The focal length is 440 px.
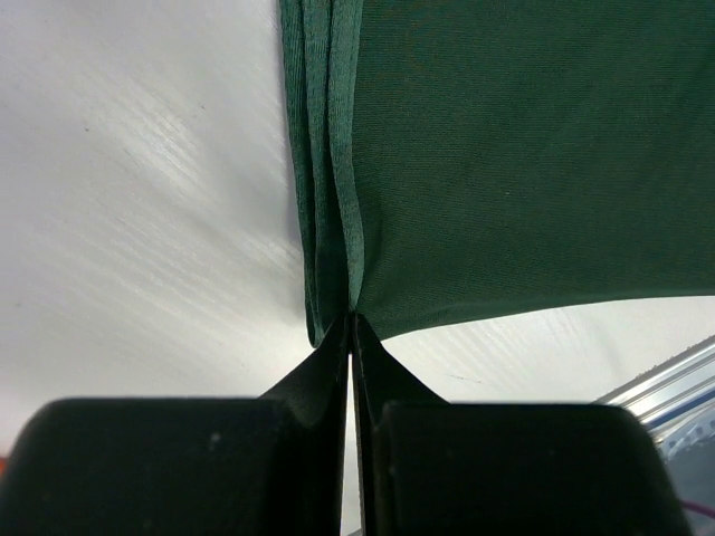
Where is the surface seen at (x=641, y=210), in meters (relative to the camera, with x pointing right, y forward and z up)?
(0.113, 0.174, 0.024)

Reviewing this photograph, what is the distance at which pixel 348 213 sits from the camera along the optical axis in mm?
145

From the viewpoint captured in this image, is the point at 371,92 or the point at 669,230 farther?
the point at 669,230

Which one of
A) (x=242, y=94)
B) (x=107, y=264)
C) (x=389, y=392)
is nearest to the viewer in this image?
(x=389, y=392)

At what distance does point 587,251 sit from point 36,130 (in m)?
0.195

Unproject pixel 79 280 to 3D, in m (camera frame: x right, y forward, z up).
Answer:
(-0.095, 0.148, -0.004)

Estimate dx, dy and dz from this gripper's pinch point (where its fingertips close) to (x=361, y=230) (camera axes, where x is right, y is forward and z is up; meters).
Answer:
(0.004, 0.001, 0.032)

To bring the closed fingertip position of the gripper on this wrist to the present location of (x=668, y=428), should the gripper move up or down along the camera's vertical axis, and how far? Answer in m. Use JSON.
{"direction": "down", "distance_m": 0.097}

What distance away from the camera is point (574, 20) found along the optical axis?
129 millimetres

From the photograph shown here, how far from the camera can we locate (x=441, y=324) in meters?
0.197

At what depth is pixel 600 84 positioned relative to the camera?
5.60 inches

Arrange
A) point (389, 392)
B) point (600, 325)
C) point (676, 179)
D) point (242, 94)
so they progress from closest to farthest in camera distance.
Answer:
point (389, 392) < point (242, 94) < point (676, 179) < point (600, 325)

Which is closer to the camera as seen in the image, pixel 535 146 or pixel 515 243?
pixel 535 146

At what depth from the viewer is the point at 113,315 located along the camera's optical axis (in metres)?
0.159

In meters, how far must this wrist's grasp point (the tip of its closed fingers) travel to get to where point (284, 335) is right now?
0.045

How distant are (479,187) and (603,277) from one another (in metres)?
0.085

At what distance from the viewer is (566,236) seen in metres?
0.174

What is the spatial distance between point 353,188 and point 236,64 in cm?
5.0

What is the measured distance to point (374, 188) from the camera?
0.146m

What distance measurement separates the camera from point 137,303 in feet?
0.519

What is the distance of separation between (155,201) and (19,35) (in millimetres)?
51

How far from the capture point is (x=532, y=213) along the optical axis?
0.539ft

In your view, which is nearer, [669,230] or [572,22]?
[572,22]

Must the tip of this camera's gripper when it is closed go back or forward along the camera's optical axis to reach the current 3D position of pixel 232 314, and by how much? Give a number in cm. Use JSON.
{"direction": "forward", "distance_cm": 2.1}

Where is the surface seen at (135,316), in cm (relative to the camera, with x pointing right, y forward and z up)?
(-8.2, 16.1, -1.7)

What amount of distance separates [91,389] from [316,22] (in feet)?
0.538

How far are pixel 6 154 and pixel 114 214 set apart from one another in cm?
3.0
